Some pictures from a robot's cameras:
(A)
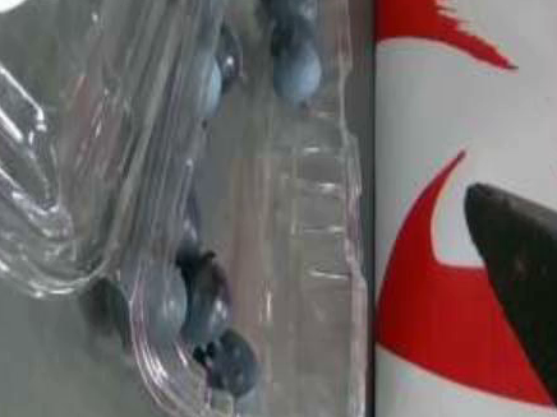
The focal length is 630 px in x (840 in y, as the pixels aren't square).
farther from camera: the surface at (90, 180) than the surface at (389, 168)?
no
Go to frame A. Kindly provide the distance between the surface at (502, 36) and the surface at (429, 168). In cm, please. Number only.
7.5
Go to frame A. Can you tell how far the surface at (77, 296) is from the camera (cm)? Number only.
14.1
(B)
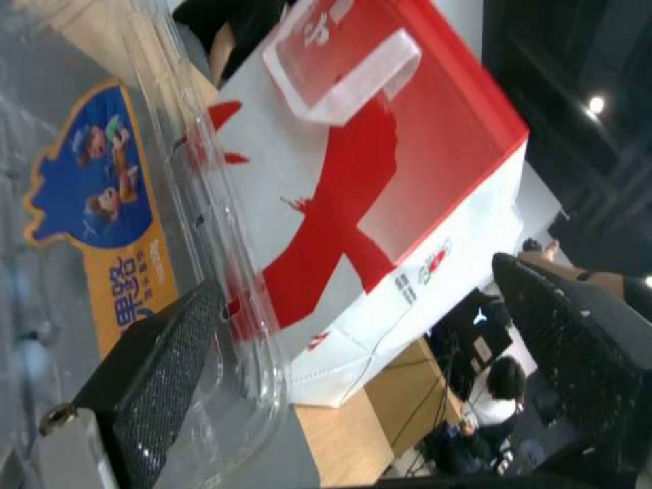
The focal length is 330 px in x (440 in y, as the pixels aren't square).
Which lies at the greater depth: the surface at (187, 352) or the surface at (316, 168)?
surface at (316, 168)
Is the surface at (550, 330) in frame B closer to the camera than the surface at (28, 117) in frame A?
yes
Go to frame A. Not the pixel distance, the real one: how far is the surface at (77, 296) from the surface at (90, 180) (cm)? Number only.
2.1
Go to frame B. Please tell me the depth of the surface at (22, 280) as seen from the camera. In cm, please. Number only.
18.2
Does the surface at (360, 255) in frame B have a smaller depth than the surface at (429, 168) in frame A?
yes
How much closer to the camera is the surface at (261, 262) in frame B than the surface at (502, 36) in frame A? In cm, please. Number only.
7.2
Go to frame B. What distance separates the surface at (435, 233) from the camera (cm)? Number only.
26.4
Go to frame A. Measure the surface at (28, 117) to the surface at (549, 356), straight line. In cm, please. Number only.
10.4
